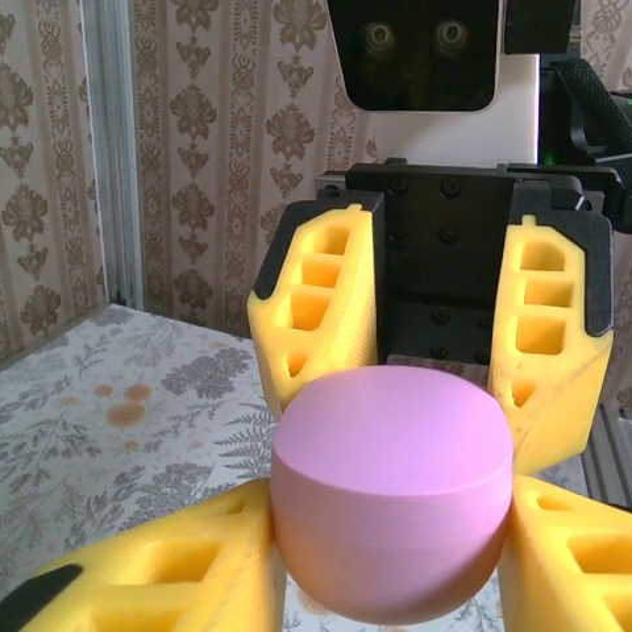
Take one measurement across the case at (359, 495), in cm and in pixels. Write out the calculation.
Physical span ~ 3.6 cm
Opposite edges: (271, 495), (511, 495)
Apparent span = 511 - 271 = 240 px
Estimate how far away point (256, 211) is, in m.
0.74
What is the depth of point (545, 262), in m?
0.13
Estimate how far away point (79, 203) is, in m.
0.72
